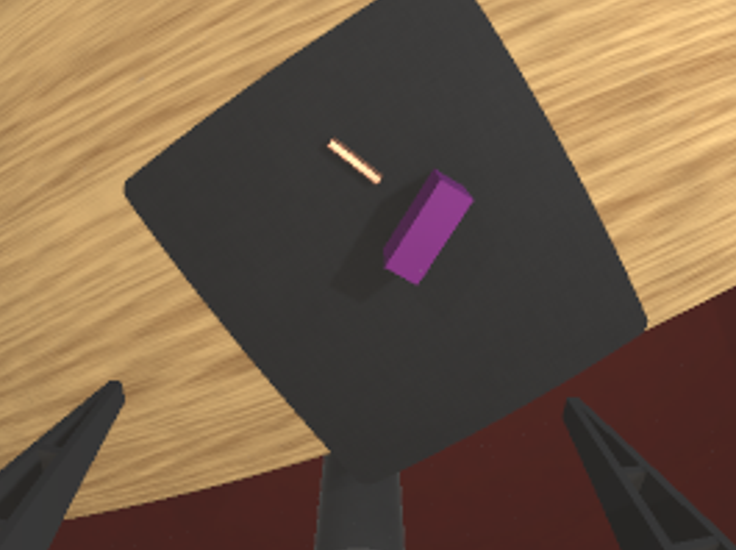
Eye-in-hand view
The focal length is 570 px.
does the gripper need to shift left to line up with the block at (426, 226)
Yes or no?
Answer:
No
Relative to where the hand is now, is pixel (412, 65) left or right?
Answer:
Right
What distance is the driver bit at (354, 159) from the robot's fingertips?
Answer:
Roughly 0.257 m
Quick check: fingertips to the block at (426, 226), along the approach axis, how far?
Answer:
Roughly 0.227 m
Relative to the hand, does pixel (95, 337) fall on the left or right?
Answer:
Left
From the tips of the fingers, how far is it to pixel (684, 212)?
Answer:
Roughly 0.362 m
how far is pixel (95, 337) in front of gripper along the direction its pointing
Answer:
Roughly 0.270 m
